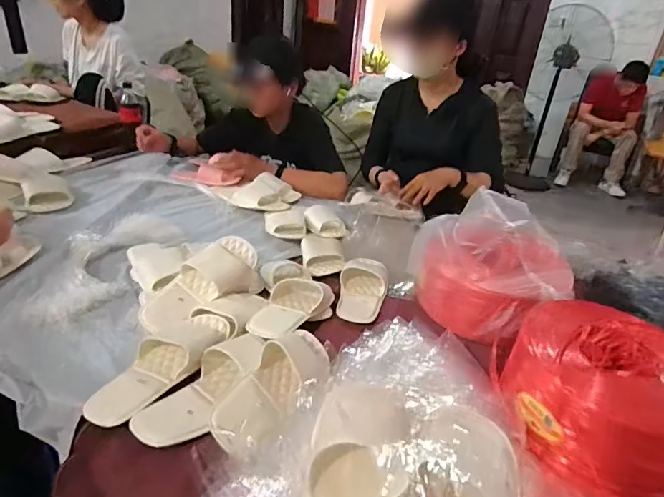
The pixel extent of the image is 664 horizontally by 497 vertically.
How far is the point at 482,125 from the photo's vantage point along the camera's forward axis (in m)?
1.406

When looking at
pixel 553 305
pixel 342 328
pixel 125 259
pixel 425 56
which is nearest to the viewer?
pixel 553 305

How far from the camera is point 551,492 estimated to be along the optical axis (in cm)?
52.7

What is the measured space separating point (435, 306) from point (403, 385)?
0.921 ft

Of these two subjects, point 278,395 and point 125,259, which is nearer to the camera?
point 278,395

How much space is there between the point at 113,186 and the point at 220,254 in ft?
2.280

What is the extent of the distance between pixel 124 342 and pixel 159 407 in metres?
0.200

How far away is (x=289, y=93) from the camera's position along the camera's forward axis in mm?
1629

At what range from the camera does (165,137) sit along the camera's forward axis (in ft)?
5.022

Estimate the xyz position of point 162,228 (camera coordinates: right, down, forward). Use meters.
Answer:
(-0.430, -0.051, 1.132)

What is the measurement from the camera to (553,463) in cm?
59.4

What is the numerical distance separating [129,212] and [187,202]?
0.538 feet

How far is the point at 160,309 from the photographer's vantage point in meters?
0.821

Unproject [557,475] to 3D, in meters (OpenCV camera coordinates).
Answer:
(0.288, 0.290, 0.567)

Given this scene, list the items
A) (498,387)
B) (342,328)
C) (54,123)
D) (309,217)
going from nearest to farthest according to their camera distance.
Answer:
(498,387), (342,328), (309,217), (54,123)

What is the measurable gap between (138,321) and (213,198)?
1.948 feet

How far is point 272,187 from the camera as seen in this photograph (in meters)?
1.441

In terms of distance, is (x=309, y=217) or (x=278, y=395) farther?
(x=309, y=217)

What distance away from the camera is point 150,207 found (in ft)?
4.009

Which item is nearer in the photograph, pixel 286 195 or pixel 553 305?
pixel 553 305

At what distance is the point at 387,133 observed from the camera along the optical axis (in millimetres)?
1543

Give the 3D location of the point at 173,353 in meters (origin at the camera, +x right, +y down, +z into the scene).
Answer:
(-0.256, 0.170, 0.720)

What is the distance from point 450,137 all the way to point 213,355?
1.084 metres
